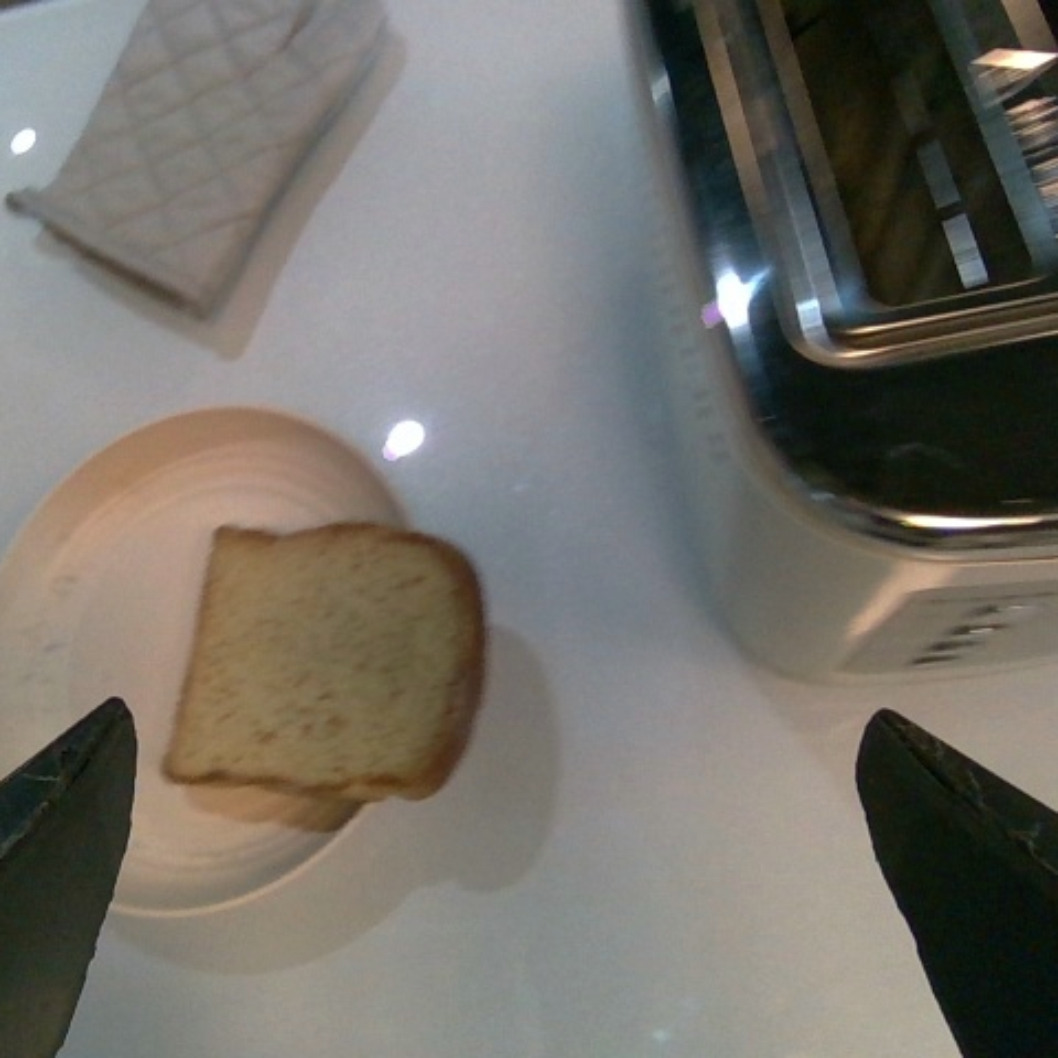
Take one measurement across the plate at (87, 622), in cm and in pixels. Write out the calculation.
True size ≈ 22.4 cm
Edge pixels: (136, 914), (216, 411)
Size in the image = √((216 − 136)² + (914 − 411)²) = 509 px
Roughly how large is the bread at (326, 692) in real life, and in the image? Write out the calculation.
True size ≈ 10.8 cm
Edge pixels: (316, 793), (345, 523)
Size in the image = √((345 − 316)² + (793 − 523)²) = 272 px
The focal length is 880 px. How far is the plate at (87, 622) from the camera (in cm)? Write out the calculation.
Depth = focal length × true size / size in the image = 880 × 22.4 / 509 = 38.7 cm
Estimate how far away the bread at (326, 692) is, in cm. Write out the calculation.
Depth = focal length × true size / size in the image = 880 × 10.8 / 272 = 34.9 cm
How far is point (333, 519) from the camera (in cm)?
41.1
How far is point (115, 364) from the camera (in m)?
0.496
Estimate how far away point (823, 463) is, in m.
0.183
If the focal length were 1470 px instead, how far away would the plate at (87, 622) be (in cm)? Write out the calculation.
Depth = focal length × true size / size in the image = 1470 × 22.4 / 509 = 64.7 cm
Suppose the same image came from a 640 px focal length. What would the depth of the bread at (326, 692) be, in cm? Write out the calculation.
Depth = focal length × true size / size in the image = 640 × 10.8 / 272 = 25.4 cm
